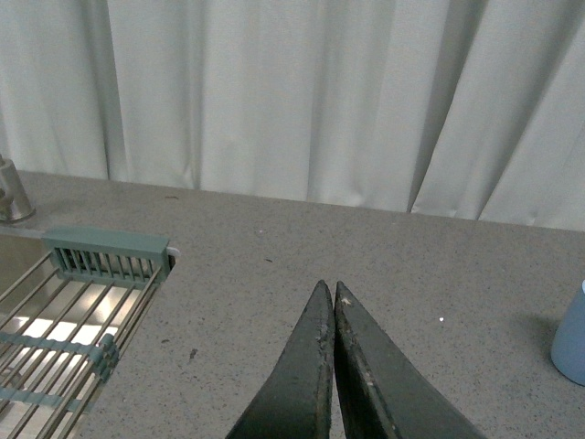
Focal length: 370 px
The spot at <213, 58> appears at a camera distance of 22.3 in.
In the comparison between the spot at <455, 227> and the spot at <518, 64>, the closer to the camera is the spot at <518, 64>.
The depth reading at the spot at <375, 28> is 20.5 in.
